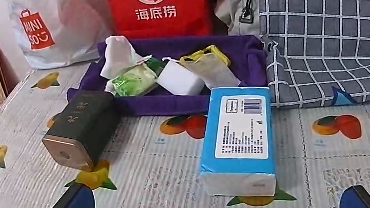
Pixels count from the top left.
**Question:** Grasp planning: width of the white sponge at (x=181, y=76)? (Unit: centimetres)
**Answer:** 5.0 cm

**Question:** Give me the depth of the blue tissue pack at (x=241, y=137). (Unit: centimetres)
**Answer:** 36.5 cm

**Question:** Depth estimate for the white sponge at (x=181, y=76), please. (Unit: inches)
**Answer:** 19.6 in

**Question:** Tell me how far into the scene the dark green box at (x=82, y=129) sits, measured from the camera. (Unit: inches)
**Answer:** 15.5 in

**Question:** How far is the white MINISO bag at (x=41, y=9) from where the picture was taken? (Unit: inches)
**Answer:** 20.6 in

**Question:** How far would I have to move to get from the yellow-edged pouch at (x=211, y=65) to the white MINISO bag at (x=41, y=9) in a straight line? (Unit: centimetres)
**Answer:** 39.4 cm

